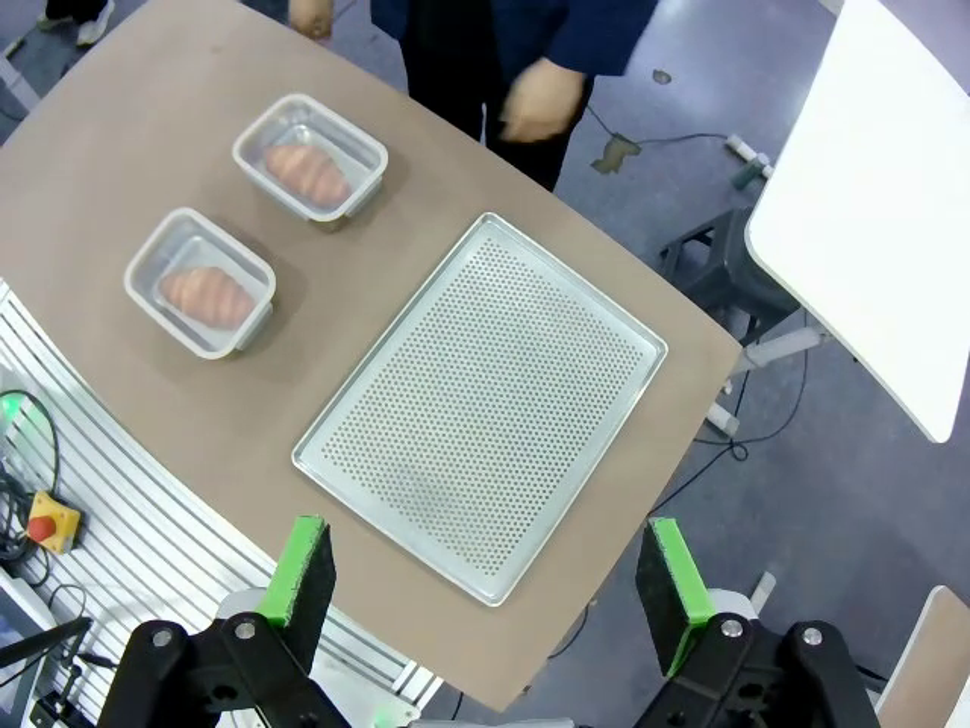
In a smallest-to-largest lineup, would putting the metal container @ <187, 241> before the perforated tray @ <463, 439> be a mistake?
no
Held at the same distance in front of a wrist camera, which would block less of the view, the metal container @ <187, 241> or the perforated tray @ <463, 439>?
the metal container
